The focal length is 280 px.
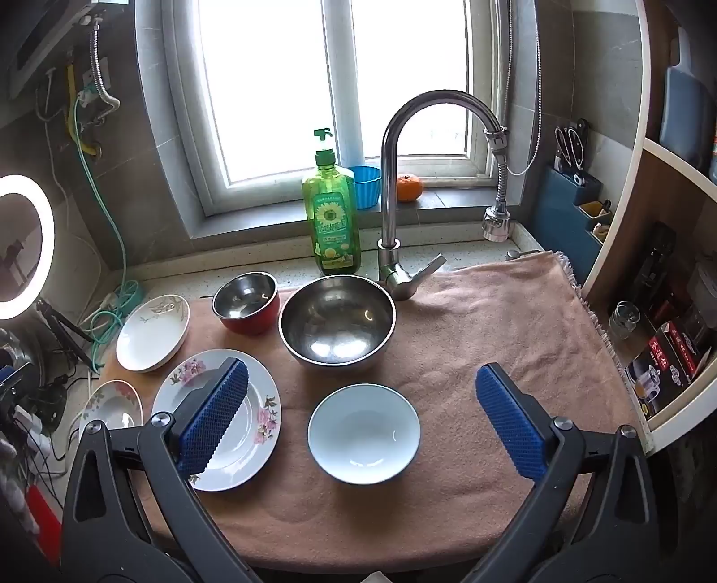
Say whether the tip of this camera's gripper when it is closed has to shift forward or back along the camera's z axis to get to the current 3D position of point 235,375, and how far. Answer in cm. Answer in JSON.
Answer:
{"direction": "back", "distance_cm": 2.9}

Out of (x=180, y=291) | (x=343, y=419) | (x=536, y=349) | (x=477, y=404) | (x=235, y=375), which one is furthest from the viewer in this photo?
(x=180, y=291)

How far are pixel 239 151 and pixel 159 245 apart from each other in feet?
1.014

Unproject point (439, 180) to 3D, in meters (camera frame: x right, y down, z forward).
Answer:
(0.201, -0.261, 0.643)

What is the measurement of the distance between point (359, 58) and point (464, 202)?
0.415 m

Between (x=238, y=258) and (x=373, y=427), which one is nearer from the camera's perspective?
(x=373, y=427)

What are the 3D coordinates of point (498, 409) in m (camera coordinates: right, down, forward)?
(0.054, 0.049, 0.090)

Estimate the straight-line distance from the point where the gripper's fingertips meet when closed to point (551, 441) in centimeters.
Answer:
9.1

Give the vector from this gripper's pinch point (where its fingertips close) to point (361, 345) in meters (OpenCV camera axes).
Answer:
(0.001, 0.040, 0.210)

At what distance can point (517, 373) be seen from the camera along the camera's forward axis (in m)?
0.324

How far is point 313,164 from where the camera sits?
630mm

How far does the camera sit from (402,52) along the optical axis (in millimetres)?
468

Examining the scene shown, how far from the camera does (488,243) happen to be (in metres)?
0.604

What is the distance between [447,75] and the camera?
20.24 inches

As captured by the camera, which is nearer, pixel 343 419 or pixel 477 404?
pixel 343 419

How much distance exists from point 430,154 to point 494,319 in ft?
1.587

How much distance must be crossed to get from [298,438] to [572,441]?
303mm

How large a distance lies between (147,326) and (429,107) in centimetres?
81.4

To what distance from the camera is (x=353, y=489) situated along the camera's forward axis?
0.795ft

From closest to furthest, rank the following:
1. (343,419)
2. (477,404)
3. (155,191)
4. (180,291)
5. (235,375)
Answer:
1. (235,375)
2. (343,419)
3. (477,404)
4. (155,191)
5. (180,291)

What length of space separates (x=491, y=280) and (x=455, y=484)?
0.344 m

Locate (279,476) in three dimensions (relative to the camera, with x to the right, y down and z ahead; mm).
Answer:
(-93, 222, 252)

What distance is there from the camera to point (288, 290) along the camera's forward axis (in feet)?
1.600

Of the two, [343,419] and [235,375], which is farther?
[343,419]

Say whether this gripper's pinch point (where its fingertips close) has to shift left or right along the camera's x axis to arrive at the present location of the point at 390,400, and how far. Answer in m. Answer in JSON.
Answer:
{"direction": "right", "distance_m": 0.031}

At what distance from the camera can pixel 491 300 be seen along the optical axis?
42.4 centimetres

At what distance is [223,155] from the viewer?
573 mm
